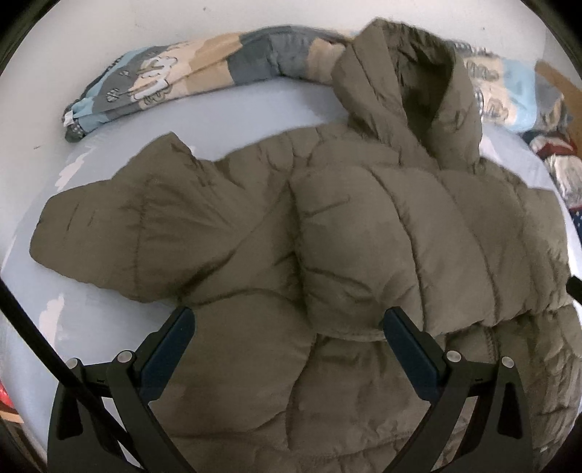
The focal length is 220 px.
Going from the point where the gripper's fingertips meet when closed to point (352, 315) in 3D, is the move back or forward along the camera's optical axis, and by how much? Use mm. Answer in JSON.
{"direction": "back", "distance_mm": 22}

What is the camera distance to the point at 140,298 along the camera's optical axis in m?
0.135

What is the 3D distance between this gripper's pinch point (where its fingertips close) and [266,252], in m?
0.043

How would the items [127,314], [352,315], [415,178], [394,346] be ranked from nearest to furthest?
[394,346] → [352,315] → [415,178] → [127,314]

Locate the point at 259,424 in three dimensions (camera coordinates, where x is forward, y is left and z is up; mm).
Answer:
(97, 17, -104)

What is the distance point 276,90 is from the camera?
1.289 feet

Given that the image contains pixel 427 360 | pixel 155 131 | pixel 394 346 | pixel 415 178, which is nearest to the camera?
pixel 427 360

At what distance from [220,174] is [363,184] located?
0.145m

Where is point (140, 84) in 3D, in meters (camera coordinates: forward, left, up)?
(0.367, 0.378, 0.402)

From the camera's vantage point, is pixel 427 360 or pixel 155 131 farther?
pixel 155 131

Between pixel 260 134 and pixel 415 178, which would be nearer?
pixel 415 178

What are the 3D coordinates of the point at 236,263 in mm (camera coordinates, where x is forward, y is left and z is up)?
(152, 36, -15)

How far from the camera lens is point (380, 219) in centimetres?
12.1

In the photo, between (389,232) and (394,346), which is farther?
(389,232)

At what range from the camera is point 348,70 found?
22.5 cm

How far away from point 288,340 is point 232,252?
0.072 meters

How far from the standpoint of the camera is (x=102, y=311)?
166 millimetres

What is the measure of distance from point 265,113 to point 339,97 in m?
0.141

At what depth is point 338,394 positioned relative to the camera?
0.105 m

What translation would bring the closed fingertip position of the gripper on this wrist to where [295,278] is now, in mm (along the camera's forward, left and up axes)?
(18, -4, 11)

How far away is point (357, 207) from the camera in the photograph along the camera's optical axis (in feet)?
0.407

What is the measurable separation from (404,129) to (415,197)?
0.151 m

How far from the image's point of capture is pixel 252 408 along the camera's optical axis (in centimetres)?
10.2

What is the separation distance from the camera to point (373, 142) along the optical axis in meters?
0.230

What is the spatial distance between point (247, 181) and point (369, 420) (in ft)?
0.711

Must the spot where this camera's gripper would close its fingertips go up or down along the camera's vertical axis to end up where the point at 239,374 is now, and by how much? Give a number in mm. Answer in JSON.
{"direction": "down", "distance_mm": 41}

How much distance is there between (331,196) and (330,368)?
0.102m
